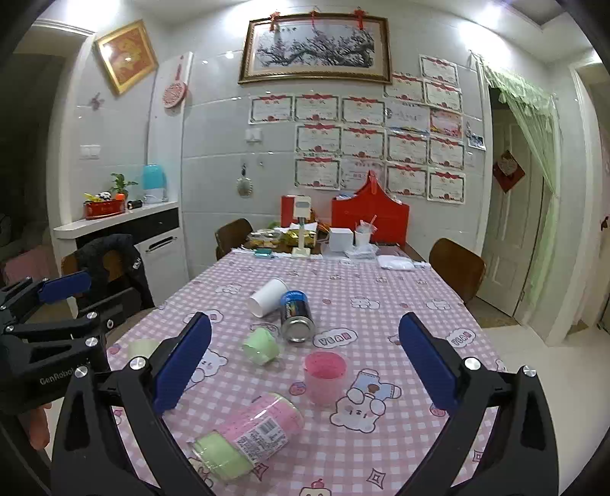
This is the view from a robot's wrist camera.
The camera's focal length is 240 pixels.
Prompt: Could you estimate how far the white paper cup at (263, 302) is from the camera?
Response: 51.0 centimeters

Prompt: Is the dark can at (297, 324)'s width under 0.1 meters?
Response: yes

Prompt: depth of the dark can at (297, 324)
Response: 42.6 centimeters

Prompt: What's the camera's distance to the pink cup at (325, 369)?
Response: 32.1 centimeters

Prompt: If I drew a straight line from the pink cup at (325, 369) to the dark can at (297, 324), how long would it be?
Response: 12.0 centimeters

